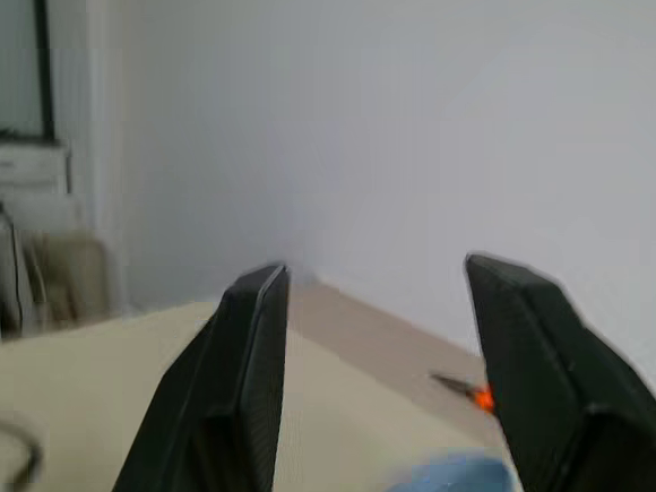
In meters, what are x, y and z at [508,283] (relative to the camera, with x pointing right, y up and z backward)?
(0.032, -0.007, -0.077)

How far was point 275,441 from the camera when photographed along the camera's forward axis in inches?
3.09

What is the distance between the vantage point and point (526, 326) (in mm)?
69

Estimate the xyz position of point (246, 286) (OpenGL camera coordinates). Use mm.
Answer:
(-14, -7, -79)

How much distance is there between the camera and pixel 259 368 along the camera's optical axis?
6.8 cm

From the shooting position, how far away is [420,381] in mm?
617

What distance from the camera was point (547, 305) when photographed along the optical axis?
0.071 metres

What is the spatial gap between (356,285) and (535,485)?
783mm

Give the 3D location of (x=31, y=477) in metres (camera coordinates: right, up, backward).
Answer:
(-0.266, -0.208, -0.397)

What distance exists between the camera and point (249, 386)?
0.062 m

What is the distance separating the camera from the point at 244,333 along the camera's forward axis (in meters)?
0.068

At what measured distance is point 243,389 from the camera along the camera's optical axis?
61 mm

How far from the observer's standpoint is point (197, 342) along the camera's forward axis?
0.231 feet
